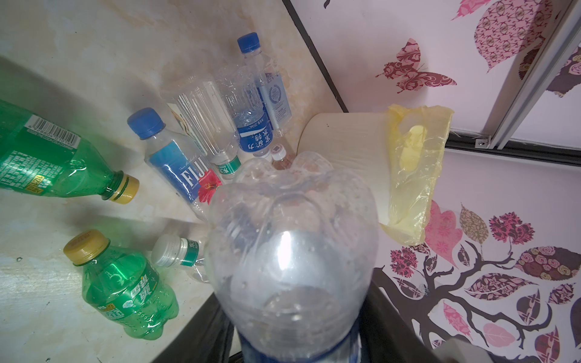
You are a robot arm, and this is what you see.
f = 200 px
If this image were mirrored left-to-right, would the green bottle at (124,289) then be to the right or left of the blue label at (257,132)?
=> right
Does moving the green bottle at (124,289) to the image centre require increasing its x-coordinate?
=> yes
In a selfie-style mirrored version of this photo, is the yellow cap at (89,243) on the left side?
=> no
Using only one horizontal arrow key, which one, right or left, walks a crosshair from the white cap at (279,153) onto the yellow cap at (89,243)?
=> left
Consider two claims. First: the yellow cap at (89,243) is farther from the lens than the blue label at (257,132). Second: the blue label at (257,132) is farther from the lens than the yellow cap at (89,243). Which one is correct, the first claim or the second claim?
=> the second claim
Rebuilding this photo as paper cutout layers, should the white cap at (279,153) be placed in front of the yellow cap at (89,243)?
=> no
